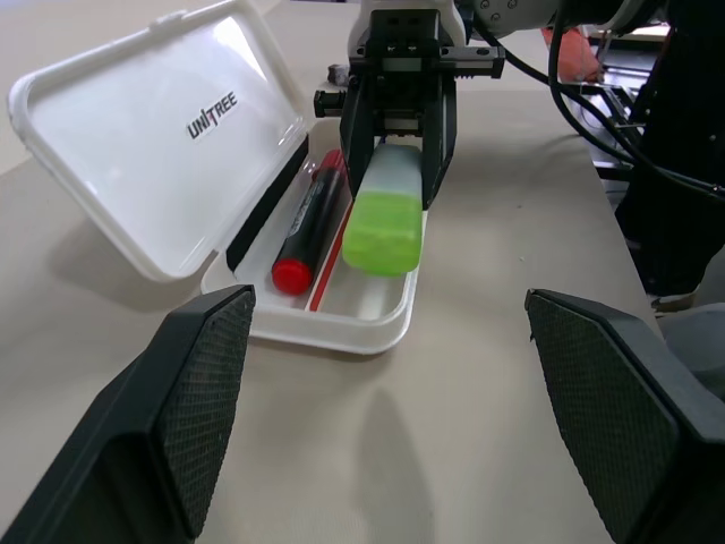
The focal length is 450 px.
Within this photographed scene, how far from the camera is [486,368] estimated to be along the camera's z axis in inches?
6.91

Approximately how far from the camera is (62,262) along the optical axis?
21.7cm

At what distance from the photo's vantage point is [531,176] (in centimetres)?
29.6

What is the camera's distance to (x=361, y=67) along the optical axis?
0.712 ft

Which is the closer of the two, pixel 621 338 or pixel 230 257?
pixel 621 338

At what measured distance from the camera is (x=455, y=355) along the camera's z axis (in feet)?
0.591

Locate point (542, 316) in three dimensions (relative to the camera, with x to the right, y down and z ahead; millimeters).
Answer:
(39, 9, 97)

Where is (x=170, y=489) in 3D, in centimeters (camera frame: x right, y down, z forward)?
(-2.6, 3.0, 6.1)

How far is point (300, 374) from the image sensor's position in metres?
0.172

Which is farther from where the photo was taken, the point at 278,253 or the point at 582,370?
the point at 278,253

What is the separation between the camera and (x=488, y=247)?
0.234 meters

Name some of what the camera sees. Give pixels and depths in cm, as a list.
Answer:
- bright red cap (292, 275): 20.3 cm

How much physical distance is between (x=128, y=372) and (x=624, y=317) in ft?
0.260

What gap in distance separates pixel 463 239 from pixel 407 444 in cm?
12.1

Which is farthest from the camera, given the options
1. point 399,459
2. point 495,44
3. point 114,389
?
point 495,44

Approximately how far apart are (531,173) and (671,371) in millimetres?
258

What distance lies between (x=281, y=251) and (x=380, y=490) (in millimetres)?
117

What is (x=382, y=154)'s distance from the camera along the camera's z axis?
0.680 feet
